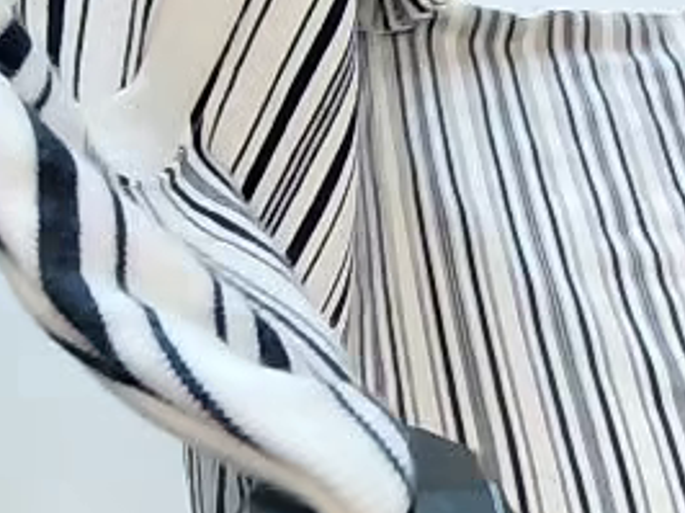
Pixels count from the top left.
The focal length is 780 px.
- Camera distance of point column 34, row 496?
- 10.0 in
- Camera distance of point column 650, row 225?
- 12.4 in
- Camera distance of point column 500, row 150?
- 13.3 in
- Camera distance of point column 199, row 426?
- 2.7 in
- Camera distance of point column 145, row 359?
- 2.7 in
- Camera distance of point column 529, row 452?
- 10.0 in
